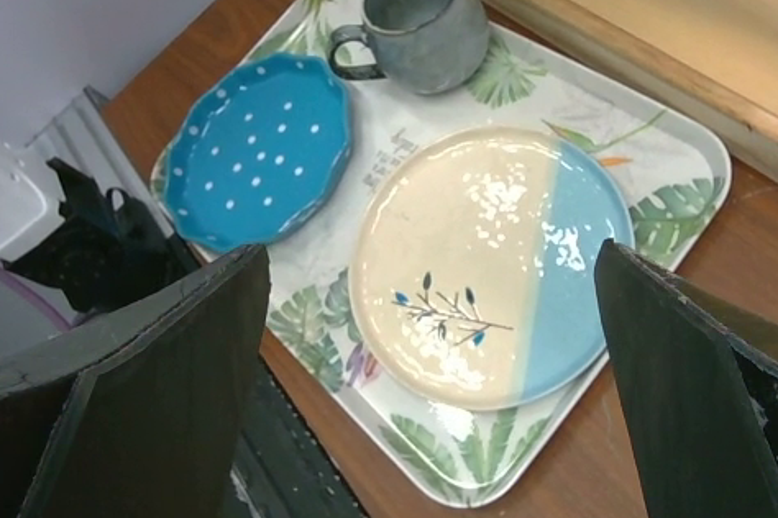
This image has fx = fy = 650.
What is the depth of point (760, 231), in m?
0.417
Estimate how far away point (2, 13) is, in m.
0.643
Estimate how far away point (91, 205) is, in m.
0.477
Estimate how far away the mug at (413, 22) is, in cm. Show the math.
Actual size ≈ 10.0 cm
Endpoints: (363, 12), (488, 37)
Apparent size = √((488 - 363)² + (37 - 12)²) = 127 px
Depth = focal length × actual size / apparent size = 650 × 10.0 / 127 = 51.2 cm
